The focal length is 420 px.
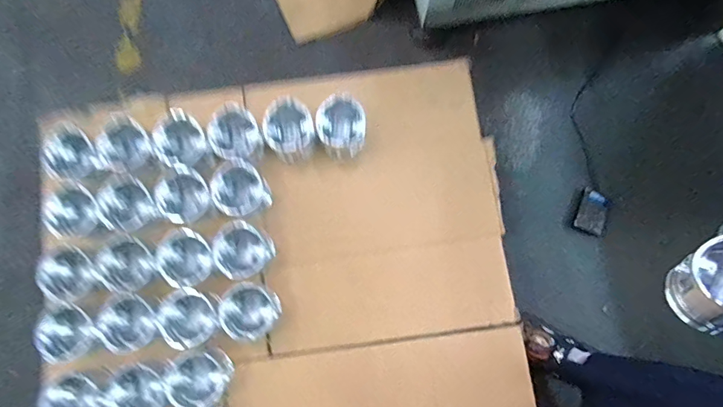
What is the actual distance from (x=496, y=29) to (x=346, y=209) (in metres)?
0.738

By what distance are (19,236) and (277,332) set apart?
2.763 ft

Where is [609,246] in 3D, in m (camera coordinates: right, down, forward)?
(0.610, 0.104, 1.028)

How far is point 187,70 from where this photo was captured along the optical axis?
3.719 ft

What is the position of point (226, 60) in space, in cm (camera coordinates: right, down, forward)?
(-36.9, -39.0, 114.0)

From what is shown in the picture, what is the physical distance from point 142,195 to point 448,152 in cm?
59.6

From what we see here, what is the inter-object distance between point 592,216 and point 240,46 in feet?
3.365

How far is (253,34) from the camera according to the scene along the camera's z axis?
114.6 cm

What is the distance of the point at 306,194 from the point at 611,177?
0.805m

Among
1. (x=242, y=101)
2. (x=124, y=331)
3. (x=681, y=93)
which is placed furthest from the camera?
(x=681, y=93)

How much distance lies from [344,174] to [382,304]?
10.35 inches

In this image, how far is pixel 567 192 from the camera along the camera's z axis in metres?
1.065

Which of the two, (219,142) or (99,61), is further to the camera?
(99,61)

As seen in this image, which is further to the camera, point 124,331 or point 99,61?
point 99,61

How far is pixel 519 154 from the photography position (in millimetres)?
1088

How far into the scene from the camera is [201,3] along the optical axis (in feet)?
3.880

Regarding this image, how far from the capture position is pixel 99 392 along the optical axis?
0.708m

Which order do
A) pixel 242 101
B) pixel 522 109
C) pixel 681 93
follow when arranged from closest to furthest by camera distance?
1. pixel 242 101
2. pixel 522 109
3. pixel 681 93

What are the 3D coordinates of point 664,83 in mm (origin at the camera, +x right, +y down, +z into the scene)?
(898, -355, 1242)

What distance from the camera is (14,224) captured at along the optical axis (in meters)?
1.119

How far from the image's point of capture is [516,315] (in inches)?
30.89

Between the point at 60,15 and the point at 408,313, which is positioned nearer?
the point at 408,313

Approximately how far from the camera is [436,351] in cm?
76.5
